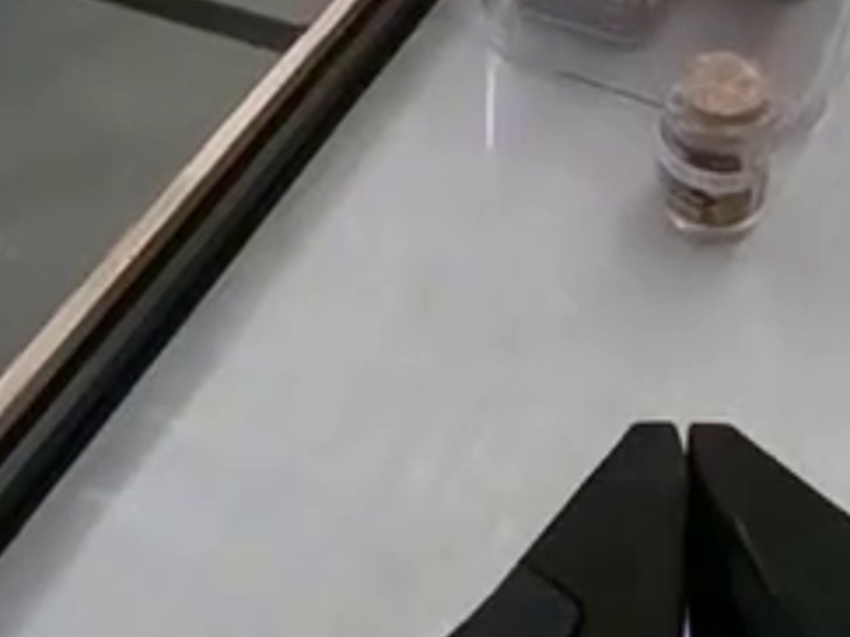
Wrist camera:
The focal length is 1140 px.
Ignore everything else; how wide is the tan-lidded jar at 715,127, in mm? 36 mm.
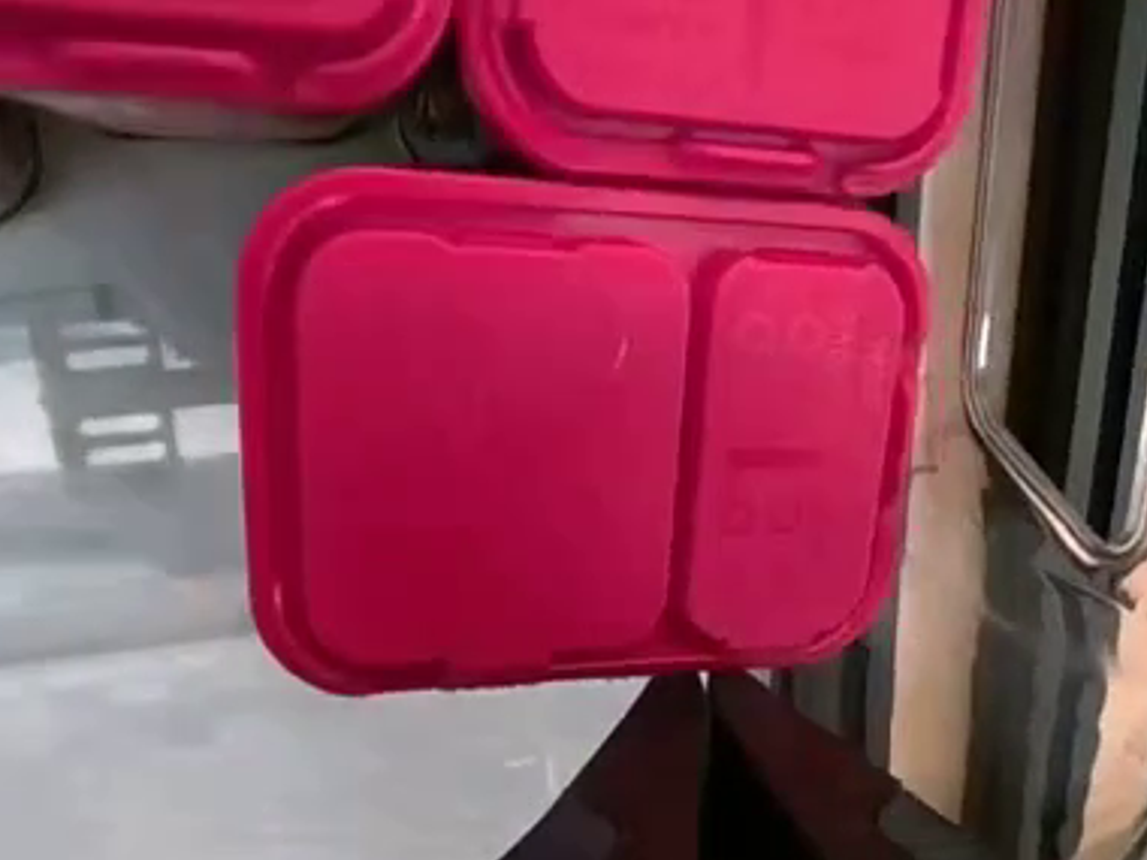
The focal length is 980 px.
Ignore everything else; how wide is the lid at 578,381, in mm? 45 mm.
